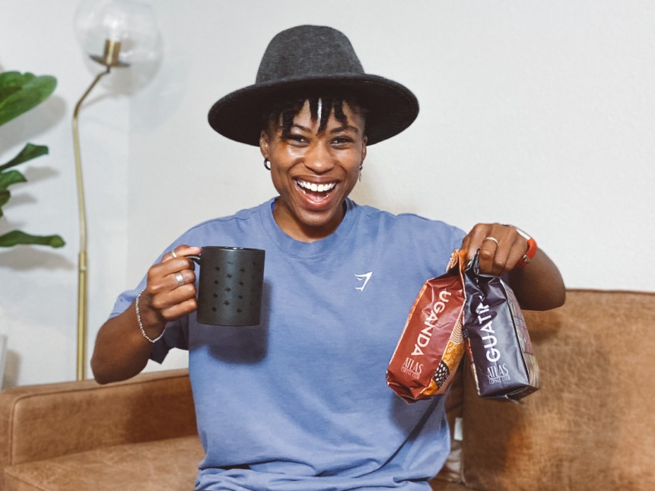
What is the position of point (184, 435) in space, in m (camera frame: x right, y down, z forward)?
(-0.38, 0.50, 1.87)

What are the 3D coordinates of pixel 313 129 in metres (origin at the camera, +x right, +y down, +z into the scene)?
(-0.02, -0.18, 1.11)

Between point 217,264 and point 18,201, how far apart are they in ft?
5.82

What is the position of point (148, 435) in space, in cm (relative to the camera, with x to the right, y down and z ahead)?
(-45, 48, 178)

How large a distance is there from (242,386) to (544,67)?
0.95 m

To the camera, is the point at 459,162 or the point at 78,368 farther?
the point at 78,368

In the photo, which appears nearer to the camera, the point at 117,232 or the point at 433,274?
the point at 433,274

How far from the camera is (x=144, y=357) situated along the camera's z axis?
109 centimetres

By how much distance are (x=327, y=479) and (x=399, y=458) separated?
129 millimetres

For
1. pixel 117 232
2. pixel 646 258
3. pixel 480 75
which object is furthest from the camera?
pixel 117 232

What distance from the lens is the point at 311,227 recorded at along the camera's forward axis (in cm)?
119

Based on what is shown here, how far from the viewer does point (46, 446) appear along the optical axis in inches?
62.3

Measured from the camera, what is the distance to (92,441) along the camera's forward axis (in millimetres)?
1669

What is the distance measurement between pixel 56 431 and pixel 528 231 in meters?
1.14

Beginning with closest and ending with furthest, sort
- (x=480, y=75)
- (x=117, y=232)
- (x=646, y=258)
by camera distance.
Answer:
1. (x=646, y=258)
2. (x=480, y=75)
3. (x=117, y=232)

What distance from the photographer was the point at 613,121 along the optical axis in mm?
1420

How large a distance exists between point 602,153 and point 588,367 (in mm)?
441

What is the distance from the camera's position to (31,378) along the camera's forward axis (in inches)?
97.4

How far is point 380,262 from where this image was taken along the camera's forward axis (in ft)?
3.74

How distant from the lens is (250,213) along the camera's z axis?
1.20m

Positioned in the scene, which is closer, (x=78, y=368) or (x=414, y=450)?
(x=414, y=450)

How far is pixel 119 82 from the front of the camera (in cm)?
268

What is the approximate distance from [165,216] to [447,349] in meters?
1.81
